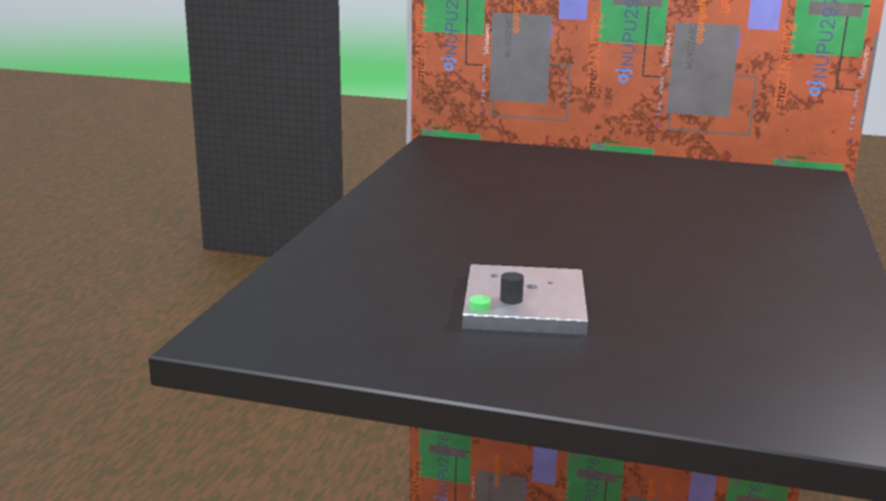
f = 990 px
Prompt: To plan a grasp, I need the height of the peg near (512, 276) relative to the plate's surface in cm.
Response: 2.5

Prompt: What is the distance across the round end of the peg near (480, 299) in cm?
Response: 2.0

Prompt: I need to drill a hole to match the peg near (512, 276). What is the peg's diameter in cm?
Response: 2.2

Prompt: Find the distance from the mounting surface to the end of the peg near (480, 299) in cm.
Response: 0.7

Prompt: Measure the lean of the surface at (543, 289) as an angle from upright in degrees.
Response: 89

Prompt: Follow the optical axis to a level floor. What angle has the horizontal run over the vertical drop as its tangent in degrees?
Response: 69

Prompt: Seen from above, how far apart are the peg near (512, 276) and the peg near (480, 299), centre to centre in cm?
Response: 3.5

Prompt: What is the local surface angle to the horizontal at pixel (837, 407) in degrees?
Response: 0

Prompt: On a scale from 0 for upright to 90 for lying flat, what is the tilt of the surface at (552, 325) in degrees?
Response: 1

